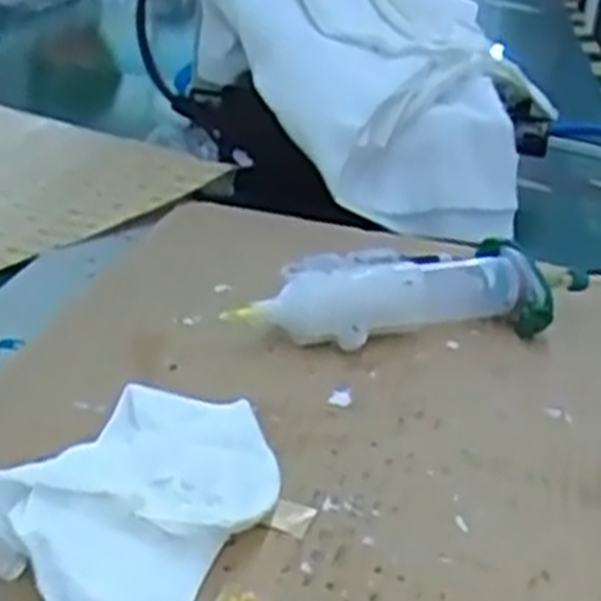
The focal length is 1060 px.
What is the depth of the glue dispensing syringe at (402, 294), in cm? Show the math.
Opposite edges: (227, 311), (585, 287)
True size ≈ 15.2 cm
Apparent size = √((585 − 227)² + (311 − 287)²) = 359 px
Distance from the camera = focal length × true size / apparent size = 1060 × 15.2 / 359 = 44.9 cm
